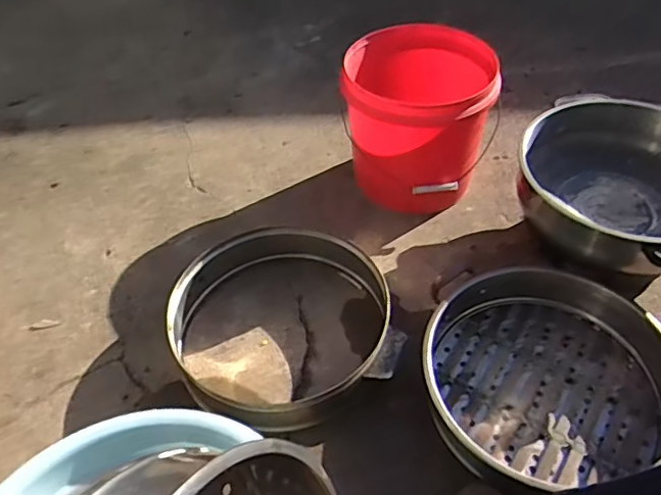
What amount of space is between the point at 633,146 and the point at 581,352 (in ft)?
1.10

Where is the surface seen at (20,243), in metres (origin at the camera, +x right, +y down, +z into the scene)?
(-0.540, -0.007, 1.039)

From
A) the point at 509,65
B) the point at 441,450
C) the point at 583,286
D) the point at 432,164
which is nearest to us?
the point at 441,450

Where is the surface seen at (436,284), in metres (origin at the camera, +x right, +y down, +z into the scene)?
(0.150, 0.052, 0.829)

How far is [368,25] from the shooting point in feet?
5.21

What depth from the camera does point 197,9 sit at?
5.214ft

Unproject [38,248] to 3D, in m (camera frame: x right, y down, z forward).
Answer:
(-0.502, 0.002, 1.023)

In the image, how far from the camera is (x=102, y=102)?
4.235 ft

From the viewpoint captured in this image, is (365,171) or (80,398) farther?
(365,171)

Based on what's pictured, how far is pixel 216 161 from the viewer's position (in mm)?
1159

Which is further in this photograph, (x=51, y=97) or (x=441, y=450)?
(x=51, y=97)

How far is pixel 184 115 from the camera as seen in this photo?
1255 millimetres

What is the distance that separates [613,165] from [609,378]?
35.1cm

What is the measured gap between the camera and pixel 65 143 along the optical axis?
1.21m

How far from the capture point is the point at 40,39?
4.880 feet

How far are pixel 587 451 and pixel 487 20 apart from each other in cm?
98.5

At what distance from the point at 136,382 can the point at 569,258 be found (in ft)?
2.14

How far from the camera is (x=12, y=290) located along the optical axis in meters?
0.97

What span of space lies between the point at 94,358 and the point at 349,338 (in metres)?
0.37

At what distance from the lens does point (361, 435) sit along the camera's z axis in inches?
29.01

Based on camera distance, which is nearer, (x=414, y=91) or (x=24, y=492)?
(x=24, y=492)

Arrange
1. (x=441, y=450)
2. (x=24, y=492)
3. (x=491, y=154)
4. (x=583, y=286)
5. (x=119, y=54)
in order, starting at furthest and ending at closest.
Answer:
(x=119, y=54)
(x=491, y=154)
(x=583, y=286)
(x=441, y=450)
(x=24, y=492)

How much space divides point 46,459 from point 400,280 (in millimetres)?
537
